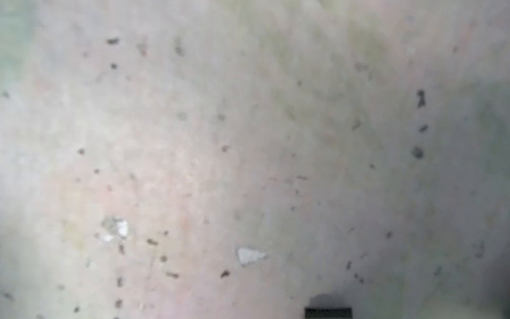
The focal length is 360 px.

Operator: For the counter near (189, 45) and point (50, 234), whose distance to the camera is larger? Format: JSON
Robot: {"estimate": "point (50, 234)"}
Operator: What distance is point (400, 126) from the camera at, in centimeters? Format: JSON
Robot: {"estimate_cm": 7.1}
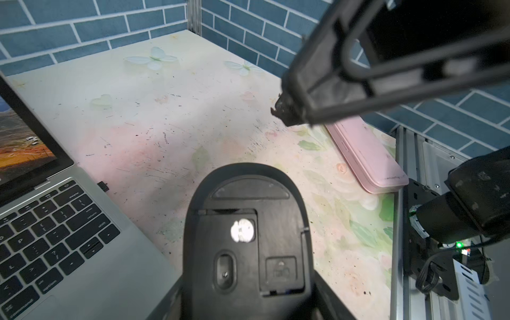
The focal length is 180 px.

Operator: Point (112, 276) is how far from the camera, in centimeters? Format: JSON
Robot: {"estimate_cm": 18.5}
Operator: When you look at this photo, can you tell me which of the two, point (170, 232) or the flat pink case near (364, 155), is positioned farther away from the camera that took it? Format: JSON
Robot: {"estimate": "flat pink case near (364, 155)"}
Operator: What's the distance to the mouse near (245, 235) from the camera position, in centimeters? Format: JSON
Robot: {"estimate_cm": 6.6}
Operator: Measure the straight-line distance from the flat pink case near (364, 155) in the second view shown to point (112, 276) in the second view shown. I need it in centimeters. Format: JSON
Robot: {"estimate_cm": 41.9}
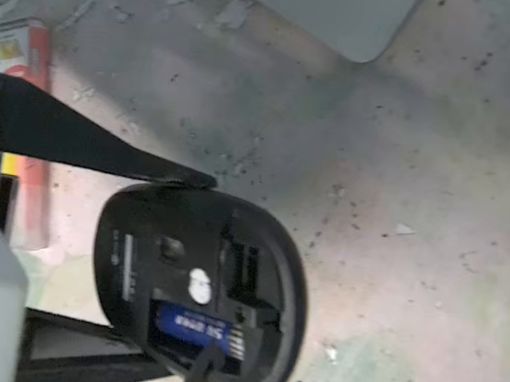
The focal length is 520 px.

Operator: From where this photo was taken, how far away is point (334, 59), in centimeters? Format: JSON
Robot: {"estimate_cm": 25.2}
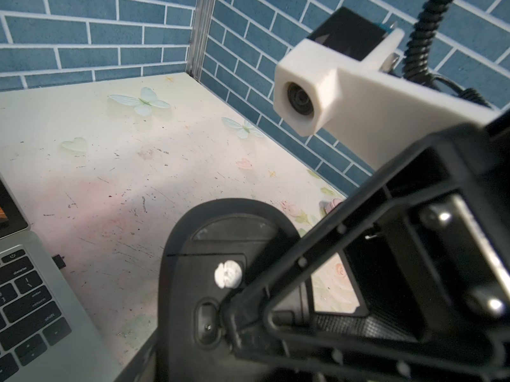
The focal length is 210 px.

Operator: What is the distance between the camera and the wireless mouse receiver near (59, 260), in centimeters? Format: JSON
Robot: {"estimate_cm": 20.7}
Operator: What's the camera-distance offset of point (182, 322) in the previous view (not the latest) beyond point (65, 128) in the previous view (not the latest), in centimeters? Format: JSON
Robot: {"estimate_cm": 2.7}
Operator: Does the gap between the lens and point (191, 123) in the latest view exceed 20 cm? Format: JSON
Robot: {"estimate": true}
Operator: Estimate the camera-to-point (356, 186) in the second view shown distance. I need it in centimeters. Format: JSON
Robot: {"estimate_cm": 33.3}
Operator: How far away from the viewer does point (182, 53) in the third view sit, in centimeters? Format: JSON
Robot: {"estimate_cm": 28.1}
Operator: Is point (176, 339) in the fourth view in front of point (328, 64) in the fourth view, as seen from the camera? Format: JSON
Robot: {"estimate": true}
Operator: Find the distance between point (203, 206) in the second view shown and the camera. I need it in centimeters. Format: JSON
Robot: {"estimate_cm": 6.8}
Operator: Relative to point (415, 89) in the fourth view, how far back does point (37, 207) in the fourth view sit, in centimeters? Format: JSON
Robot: {"estimate_cm": 14.7}
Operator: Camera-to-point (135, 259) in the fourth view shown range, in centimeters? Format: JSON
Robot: {"estimate_cm": 24.4}
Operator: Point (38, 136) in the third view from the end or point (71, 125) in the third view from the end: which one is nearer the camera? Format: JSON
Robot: {"estimate": "point (38, 136) in the third view from the end"}
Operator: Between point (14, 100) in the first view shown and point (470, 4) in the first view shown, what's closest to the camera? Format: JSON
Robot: {"estimate": "point (470, 4) in the first view shown"}
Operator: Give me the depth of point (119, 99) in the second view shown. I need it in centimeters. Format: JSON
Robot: {"estimate_cm": 33.5}
